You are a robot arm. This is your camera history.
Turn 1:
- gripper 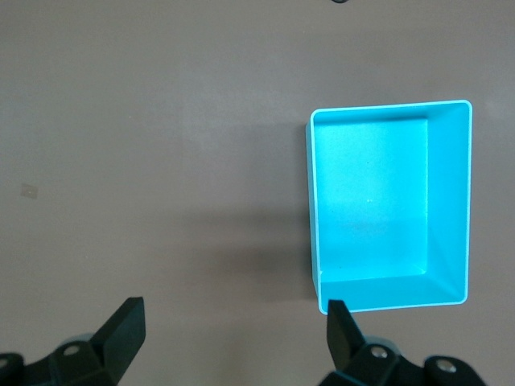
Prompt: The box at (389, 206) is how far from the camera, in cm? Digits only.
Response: 57.4

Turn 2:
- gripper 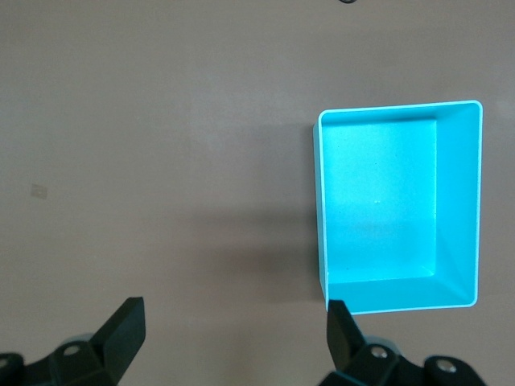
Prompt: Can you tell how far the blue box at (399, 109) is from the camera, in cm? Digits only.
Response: 46.0

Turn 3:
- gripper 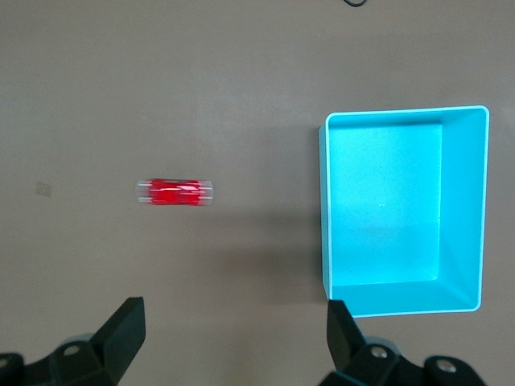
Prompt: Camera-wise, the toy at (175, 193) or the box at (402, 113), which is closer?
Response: box

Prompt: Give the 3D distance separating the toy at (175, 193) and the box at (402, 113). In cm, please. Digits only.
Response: 40.1

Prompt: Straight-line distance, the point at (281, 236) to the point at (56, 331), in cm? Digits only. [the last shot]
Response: 47.6

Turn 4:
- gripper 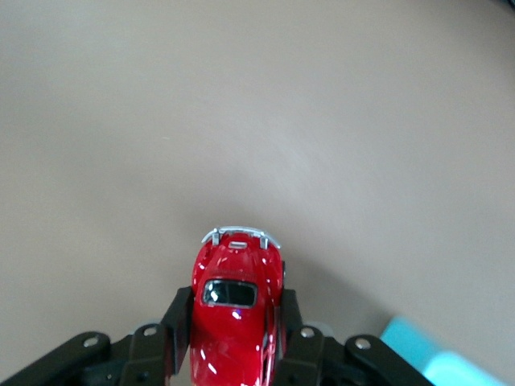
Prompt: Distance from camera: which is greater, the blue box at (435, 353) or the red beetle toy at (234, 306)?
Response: blue box

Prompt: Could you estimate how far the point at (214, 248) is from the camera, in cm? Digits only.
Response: 15.6

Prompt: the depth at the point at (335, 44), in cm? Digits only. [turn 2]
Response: 53.3

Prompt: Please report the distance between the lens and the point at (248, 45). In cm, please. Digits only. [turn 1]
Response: 53.3

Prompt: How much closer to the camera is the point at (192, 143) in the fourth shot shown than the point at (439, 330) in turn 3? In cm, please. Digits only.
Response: 26.3

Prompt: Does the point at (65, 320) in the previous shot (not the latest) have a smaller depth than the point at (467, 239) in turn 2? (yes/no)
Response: No

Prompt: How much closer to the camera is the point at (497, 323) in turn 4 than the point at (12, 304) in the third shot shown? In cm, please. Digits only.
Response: 27.2

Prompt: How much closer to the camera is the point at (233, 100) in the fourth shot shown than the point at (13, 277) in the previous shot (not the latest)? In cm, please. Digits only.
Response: 25.0

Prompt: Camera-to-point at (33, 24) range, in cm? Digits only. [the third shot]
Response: 52.7

